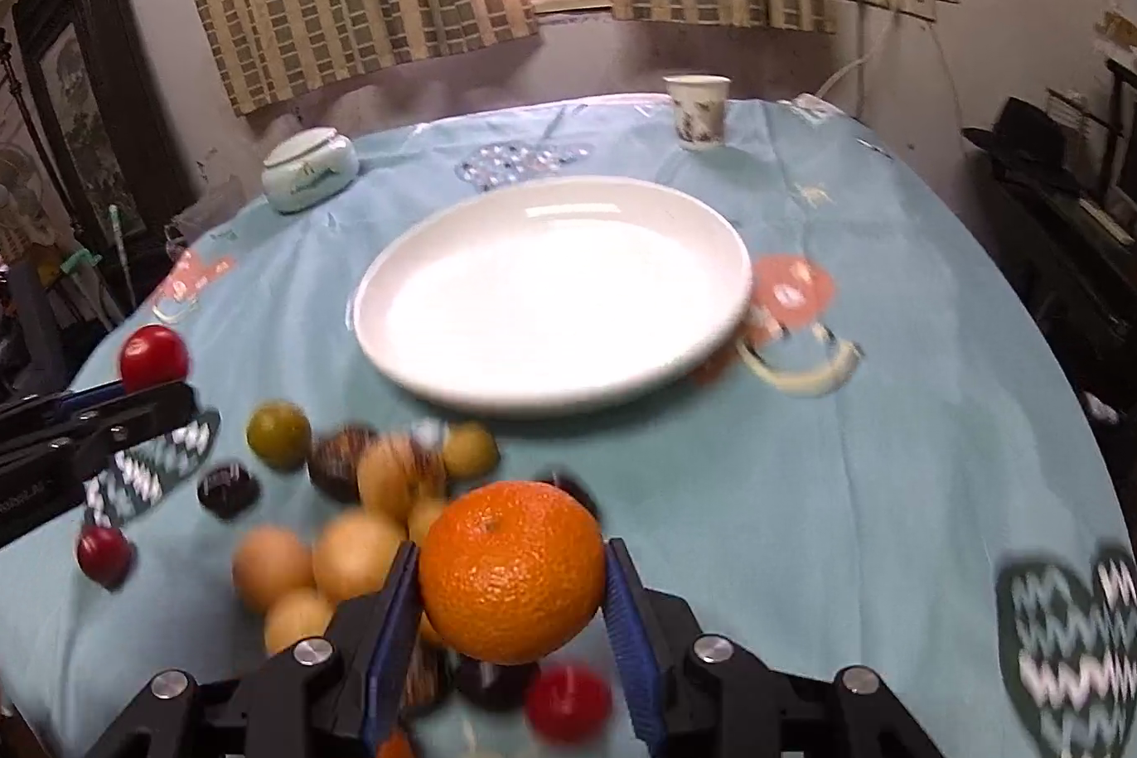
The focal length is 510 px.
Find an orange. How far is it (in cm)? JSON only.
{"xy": [515, 555], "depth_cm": 9.8}
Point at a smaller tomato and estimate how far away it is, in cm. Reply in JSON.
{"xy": [156, 357], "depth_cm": 15.4}
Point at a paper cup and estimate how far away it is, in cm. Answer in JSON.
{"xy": [699, 98], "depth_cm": 43.2}
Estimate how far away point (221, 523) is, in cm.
26.2
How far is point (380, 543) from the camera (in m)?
0.204
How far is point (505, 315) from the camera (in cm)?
32.6
